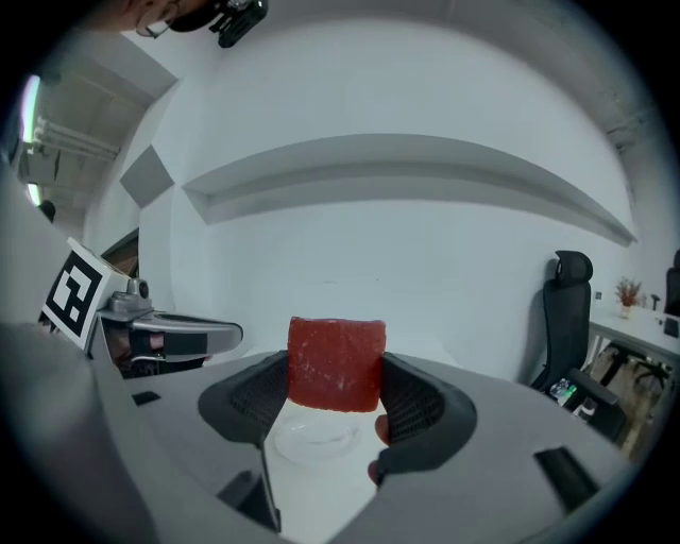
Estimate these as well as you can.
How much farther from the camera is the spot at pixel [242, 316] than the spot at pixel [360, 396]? 536 mm.
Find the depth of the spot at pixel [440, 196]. 495 mm.
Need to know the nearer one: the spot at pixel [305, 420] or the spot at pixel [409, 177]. The spot at pixel [305, 420].
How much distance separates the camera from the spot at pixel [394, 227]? 524 mm.
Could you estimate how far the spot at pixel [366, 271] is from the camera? 545 mm.
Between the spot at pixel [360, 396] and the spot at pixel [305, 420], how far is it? 329 mm.
